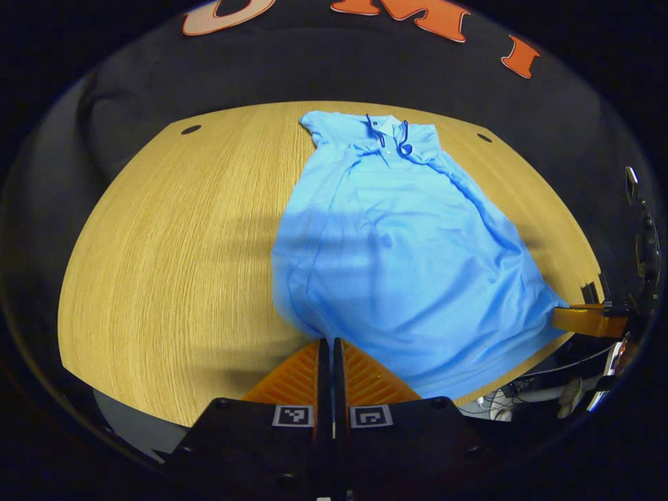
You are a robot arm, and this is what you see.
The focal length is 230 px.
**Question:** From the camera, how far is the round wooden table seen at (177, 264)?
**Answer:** 196mm

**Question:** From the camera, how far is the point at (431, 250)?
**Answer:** 221mm

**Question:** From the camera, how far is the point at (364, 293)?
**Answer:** 191mm

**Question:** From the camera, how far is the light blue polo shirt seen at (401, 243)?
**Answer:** 224mm

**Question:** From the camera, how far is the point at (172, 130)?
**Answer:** 422mm

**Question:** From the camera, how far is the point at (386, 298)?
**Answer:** 188mm

